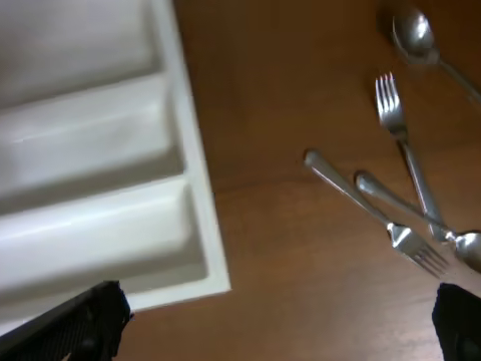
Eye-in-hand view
With y measured upward from the image's bottom edge, is the y of the spoon at (x=441, y=60) greater than the y of the fork at (x=405, y=150)?
(A) yes
(B) no
Answer: A
Measured horizontally, which side edge of the photo is a shorter distance from the spoon at (x=441, y=60): right or left?
(A) right
(B) left
Answer: A
